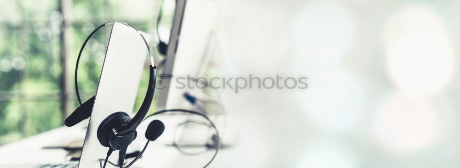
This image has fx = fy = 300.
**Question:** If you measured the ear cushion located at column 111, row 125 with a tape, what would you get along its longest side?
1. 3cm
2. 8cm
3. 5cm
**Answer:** 3.

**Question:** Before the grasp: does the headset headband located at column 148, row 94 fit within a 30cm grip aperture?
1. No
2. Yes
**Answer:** 2.

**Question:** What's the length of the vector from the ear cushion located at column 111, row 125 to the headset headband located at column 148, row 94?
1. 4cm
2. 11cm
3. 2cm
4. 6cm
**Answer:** 4.

